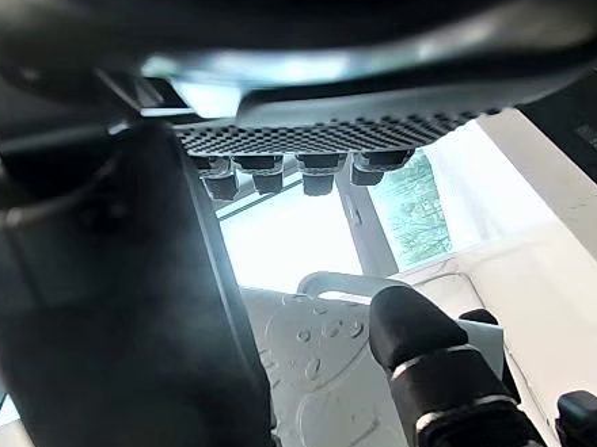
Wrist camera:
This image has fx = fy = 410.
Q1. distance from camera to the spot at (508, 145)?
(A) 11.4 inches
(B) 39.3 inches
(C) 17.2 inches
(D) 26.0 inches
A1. (C)

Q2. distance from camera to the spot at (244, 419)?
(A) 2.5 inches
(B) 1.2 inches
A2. (A)

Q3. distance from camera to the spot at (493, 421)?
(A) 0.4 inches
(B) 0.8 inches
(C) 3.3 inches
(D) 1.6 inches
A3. (C)

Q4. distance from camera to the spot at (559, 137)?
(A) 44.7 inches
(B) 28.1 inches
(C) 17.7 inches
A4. (C)

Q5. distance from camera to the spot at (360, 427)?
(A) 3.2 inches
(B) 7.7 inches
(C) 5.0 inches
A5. (C)

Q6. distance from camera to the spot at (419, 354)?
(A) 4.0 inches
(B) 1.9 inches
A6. (A)

